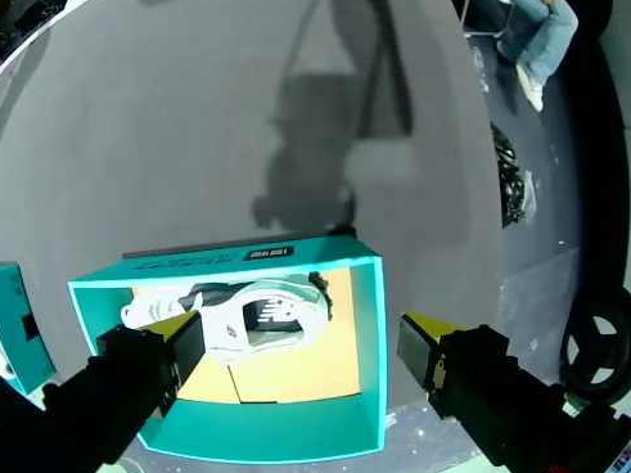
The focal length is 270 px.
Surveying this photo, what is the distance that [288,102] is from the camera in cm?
35.1

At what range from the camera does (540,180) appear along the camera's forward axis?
3.997ft

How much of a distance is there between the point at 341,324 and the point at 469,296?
23.3 centimetres

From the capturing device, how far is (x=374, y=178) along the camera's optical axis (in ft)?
1.231

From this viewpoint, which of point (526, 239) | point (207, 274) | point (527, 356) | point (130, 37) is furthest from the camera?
point (527, 356)

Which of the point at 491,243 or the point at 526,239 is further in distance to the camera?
the point at 526,239

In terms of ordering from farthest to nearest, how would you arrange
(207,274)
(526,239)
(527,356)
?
(527,356) → (526,239) → (207,274)

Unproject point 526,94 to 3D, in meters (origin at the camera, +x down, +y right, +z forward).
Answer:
(-0.658, 1.020, 0.875)

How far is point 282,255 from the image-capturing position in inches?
11.66

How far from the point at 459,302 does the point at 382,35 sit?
467mm

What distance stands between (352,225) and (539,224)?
62.52 inches

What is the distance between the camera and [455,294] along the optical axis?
413 millimetres

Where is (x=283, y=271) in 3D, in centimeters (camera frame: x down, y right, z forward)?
(3.2, -2.9, 24.5)

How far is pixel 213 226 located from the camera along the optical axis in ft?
1.217

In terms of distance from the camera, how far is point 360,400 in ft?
1.321

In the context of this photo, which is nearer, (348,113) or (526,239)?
(348,113)

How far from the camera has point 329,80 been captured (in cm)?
34.9

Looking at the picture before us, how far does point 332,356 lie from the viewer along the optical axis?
1.335 feet

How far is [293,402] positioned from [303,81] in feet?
1.704

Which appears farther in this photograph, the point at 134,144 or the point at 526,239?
the point at 526,239

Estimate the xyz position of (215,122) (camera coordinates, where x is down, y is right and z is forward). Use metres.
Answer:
(-0.162, -0.145, 0.348)

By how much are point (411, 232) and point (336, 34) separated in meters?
0.331

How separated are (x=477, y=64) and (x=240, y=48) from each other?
4.722 ft
